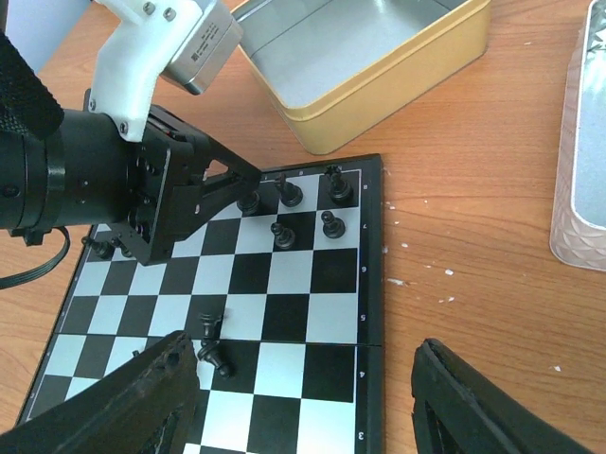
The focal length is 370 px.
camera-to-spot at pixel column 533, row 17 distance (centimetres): 30.7
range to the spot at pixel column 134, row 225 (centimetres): 19.0
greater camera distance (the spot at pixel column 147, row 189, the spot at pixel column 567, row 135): spot at pixel column 567, row 135
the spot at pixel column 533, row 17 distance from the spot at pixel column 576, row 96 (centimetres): 13.5
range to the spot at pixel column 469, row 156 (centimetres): 27.1
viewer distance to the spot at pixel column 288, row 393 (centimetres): 22.4
